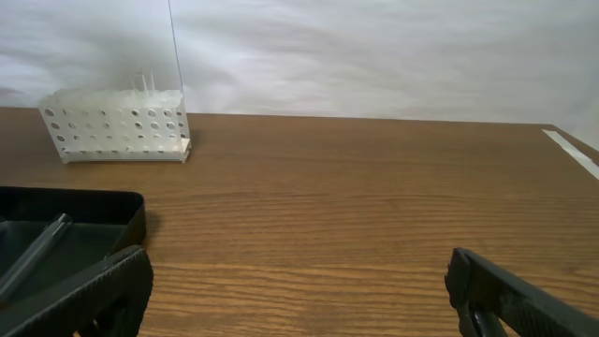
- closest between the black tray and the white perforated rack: the black tray
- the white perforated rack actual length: 190mm
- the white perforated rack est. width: 100mm
